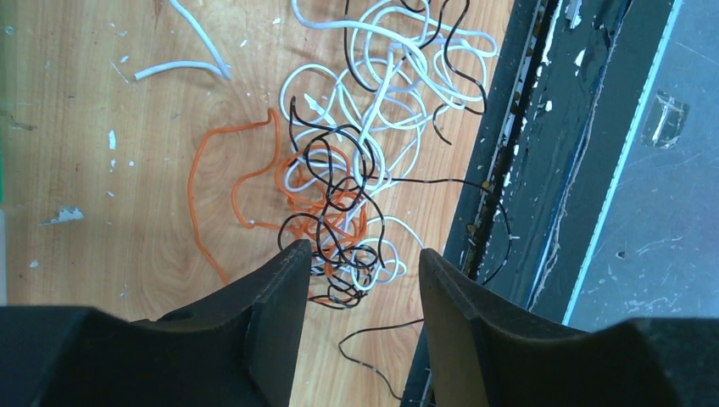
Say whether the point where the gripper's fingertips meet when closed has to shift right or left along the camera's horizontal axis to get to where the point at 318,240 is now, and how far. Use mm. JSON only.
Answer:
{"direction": "left", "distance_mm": 27}

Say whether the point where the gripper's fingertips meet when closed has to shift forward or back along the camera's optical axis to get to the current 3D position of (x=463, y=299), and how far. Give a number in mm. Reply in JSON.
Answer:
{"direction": "back", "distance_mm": 59}

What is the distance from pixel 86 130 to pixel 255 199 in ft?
0.28

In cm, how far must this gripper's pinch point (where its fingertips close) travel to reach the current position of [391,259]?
10.8

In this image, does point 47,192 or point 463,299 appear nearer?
point 463,299

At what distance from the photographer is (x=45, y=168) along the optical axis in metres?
0.17

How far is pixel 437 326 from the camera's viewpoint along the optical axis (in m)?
0.11

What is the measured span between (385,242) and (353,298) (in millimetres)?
43

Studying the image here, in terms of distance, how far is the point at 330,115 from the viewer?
212mm

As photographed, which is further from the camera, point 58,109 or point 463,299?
point 58,109

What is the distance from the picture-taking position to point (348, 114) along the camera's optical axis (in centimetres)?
21.6

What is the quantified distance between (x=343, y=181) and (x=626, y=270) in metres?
0.32

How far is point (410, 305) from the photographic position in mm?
272

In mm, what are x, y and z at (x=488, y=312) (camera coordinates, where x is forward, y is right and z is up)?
(82, 28, -24)

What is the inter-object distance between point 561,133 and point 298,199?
215mm

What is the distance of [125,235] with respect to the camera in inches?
7.33

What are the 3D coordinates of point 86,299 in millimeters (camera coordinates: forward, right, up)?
(187, -144, -48)

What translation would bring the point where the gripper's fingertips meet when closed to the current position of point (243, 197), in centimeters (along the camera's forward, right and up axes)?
(5.5, -6.8, 2.4)

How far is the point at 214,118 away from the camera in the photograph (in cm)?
18.9

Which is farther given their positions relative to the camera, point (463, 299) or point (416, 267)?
point (416, 267)

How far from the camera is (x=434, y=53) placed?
0.749 feet

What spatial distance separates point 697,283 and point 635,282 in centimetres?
12.2

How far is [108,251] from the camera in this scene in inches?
7.28

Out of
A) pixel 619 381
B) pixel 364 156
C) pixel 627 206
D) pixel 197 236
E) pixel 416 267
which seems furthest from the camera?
pixel 627 206

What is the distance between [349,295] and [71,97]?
0.598 feet

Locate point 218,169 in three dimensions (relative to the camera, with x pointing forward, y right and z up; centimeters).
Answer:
(19.6, -7.9, 2.0)

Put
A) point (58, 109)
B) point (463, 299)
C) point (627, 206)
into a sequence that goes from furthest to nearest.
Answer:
point (627, 206) → point (58, 109) → point (463, 299)
